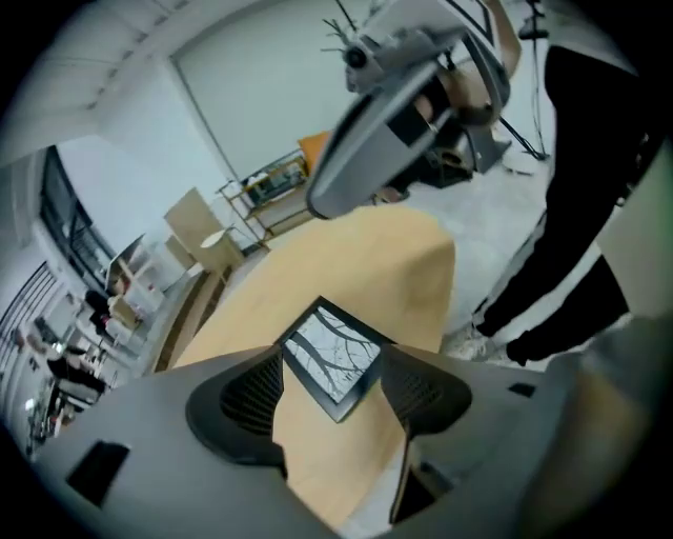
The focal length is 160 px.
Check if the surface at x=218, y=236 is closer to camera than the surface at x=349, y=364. no
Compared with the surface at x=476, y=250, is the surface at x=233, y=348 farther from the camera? no
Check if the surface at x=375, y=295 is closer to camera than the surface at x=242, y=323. yes
